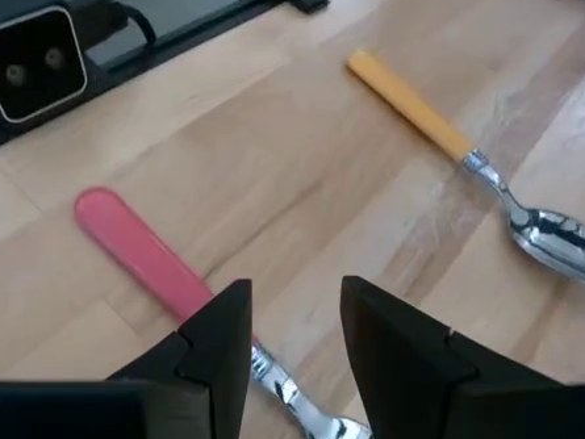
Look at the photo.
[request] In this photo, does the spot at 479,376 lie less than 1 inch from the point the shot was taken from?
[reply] nope
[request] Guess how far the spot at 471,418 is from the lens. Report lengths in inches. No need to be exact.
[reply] 2 inches
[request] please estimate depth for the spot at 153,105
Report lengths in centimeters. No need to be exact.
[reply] 22 centimeters
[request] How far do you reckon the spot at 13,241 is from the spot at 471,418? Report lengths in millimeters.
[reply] 171 millimeters
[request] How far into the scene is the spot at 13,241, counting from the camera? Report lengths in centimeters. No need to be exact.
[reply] 16 centimeters
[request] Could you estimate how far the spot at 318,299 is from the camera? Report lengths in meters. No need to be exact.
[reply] 0.18 meters
